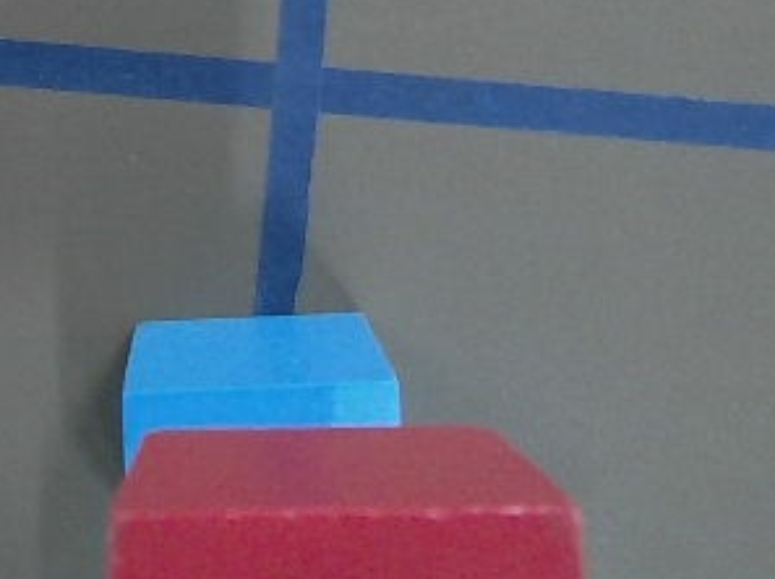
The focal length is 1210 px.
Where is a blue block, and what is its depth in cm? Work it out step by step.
Position in the image: (314, 369)
Opposite edges: (122, 397), (382, 354)
Span in pixels = sqrt((382 - 122)^2 + (397 - 354)^2) = 264 px
True span ≈ 5.2 cm
Depth = focal length * true span / span in pixels = 1210 * 5.2 / 264 = 23.8 cm
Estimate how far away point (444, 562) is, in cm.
13.2
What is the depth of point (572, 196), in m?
0.265
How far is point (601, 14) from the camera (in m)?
0.262
